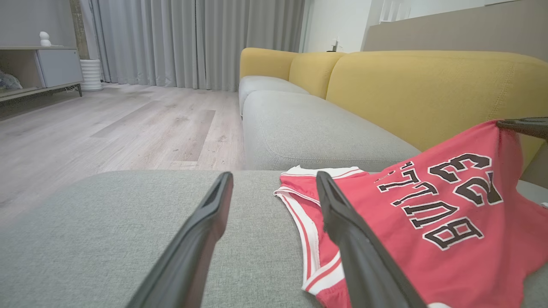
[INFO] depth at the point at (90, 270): 0.18 meters
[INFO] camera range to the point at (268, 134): 0.67 meters
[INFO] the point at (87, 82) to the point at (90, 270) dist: 3.09 meters
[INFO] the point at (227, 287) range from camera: 0.18 meters
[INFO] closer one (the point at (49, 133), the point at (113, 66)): the point at (49, 133)
